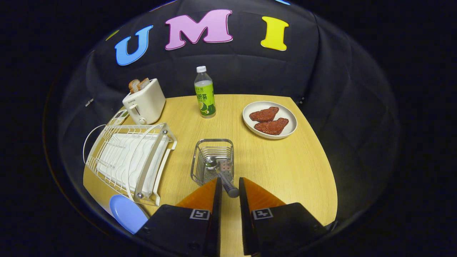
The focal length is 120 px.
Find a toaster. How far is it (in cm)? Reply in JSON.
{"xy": [144, 103], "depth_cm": 32.7}
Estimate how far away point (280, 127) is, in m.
0.368
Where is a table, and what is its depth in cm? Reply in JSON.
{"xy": [285, 167], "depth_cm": 28.2}
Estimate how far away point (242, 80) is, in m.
0.586
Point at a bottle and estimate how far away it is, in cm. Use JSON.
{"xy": [204, 93], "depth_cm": 34.7}
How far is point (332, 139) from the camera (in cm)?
53.7
